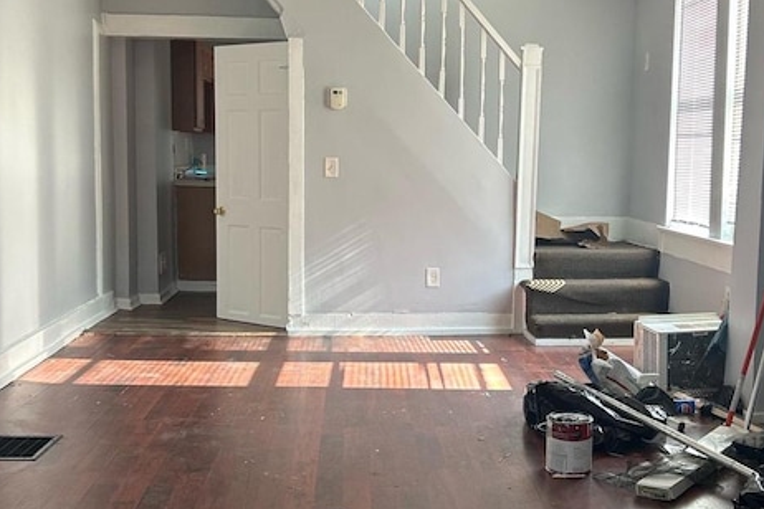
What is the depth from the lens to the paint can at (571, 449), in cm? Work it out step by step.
Edge pixels: (568, 412), (568, 479)
Real span across the line of sight ≈ 26.2 cm
Apparent span = 479 − 412 = 67 px
Focal length ≈ 1020 px
Depth = focal length × real span / apparent span = 1020 × 26.2 / 67 = 398.9 cm
